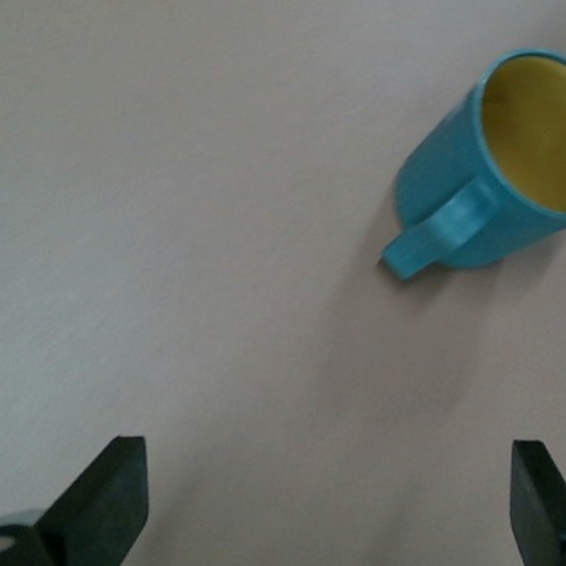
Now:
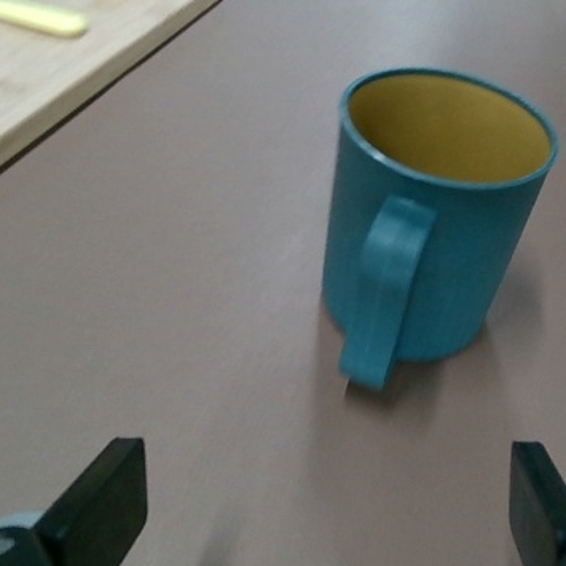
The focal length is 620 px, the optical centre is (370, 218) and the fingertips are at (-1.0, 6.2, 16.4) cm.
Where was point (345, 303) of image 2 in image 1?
[410, 210]
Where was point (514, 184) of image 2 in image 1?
out of view
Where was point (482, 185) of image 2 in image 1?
[544, 209]
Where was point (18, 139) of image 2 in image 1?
out of view
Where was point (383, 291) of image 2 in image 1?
[437, 237]
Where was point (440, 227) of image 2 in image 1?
[499, 217]
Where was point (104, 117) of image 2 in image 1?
out of view
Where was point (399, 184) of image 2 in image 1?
[487, 174]
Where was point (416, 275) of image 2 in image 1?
[466, 243]
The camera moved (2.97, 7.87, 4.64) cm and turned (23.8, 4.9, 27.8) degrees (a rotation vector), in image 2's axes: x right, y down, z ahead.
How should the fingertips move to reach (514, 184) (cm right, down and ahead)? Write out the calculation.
In image 1: out of view, so can't triangulate
Depth by eye ≈ 19.8 cm
Right of the camera = (x − centre x) × depth ÷ focal length = (514 − 370) × 19.8 ÷ 620 = 4.6 cm
Down from the camera = (y − centre y) × depth ÷ focal length = (184 − 218) × 19.8 ÷ 620 = -1.1 cm
Offset = (right, down, depth) − fingertips = (4.6, -1.1, 19.8) − (-1.0, 6.2, 16.4) = (5.6, -7.3, 3.4) cm
Between the fingers? no
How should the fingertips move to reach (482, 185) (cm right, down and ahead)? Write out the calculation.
In image 1: (544, 209)
Lens distortion: small
Without the rotation = (544, 209) rotated by (-23.8, -4.9, -27.8) degrees = (536, 393)
Disparity in y = 393 − 185 = 208 px
Pixels from centre = 393 − 218 = 175 px
Depth = (focal length × move down − pixels from centre × move ahead) ÷ disparity = (620 × 7.87 − 175 × 4.64) ÷ 208 = (4879.4 − 812) ÷ 208 = 4067.4 ÷ 208 = 19.6 cm
Right of the camera = (x − centre x) × depth ÷ focal length = (482 − 370) × 19.6 ÷ 620 = 3.5 cm
Down from the camera = (y − centre y) × depth ÷ focal length = (185 − 218) × 19.6 ÷ 620 = -1.0 cm
Offset = (right, down, depth) − fingertips = (3.5, -1.0, 19.6) − (-1.0, 6.2, 16.4) = (4.5, -7.2, 3.2) cm
Between the fingers? no
